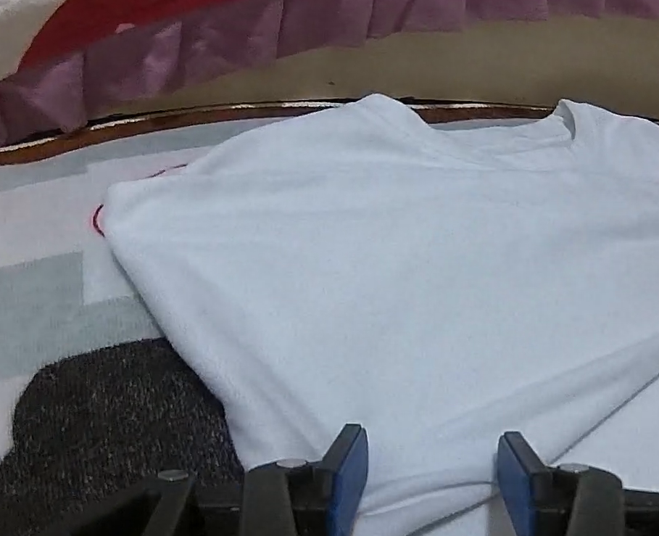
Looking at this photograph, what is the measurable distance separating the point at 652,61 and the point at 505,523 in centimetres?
44.2

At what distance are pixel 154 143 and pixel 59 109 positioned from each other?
0.222 feet

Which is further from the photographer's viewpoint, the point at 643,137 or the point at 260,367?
the point at 643,137

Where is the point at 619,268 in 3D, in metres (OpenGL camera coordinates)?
(0.143, 0.002, -0.241)

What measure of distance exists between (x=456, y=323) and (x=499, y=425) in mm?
49

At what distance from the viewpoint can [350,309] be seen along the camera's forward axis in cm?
20.0

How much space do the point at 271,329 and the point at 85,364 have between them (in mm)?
70

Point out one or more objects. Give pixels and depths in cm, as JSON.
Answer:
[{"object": "white T-shirt", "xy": [443, 277], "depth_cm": 21.8}, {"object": "purple frill", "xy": [349, 9], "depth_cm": 31.0}]

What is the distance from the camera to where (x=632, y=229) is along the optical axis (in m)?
0.26

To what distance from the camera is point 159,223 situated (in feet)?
0.72

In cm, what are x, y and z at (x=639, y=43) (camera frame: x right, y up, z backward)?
(25.6, 20.3, -38.2)

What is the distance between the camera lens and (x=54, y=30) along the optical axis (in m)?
0.26

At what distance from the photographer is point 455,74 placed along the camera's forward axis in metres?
0.37

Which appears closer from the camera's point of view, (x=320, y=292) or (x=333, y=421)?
(x=333, y=421)

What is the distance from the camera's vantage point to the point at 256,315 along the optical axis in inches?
7.34

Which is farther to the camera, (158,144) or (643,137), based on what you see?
(643,137)

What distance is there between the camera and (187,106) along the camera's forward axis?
12.70 inches

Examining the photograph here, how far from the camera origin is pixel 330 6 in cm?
30.5
